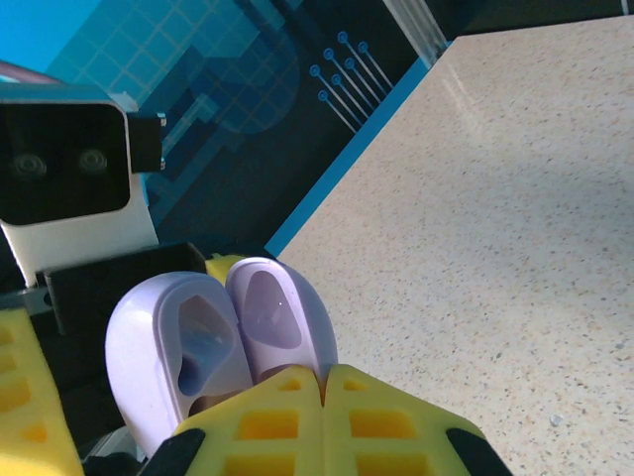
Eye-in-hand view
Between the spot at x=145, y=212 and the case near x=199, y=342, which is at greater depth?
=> spot at x=145, y=212
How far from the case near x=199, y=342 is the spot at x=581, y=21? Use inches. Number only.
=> 24.3
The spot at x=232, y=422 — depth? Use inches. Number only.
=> 2.6
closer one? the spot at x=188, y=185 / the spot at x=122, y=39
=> spot at x=122, y=39
